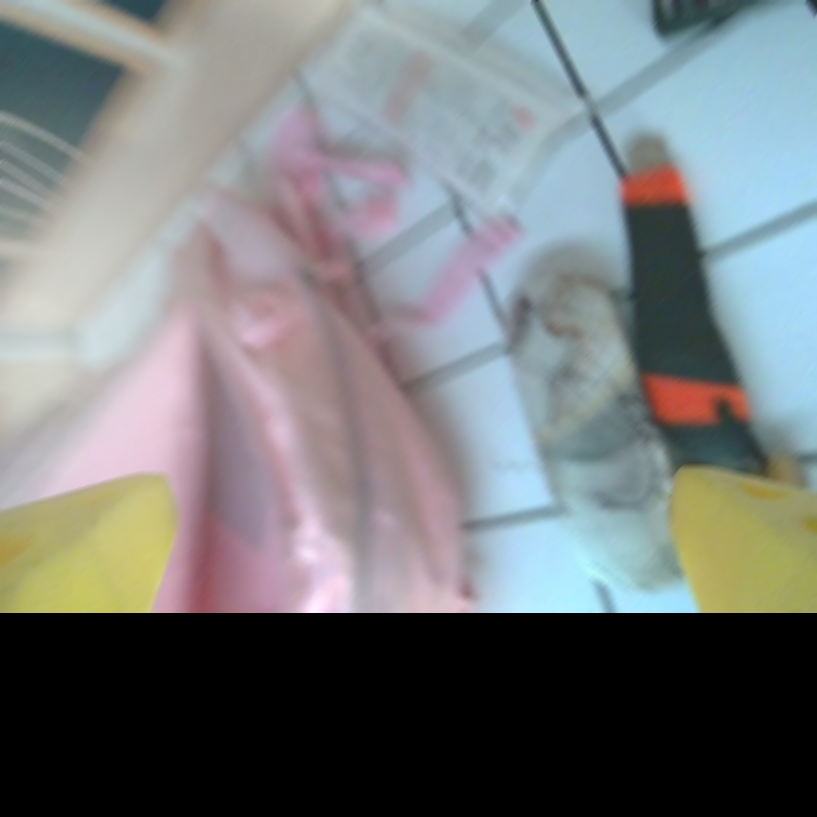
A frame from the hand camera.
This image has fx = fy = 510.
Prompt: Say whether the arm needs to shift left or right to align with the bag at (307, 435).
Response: Relative to the end effector, the bag at (307, 435) falls on the left.

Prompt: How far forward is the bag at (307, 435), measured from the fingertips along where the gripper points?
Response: The bag at (307, 435) lies ahead of the gripper tips, along the gripper axis, by 158 mm.

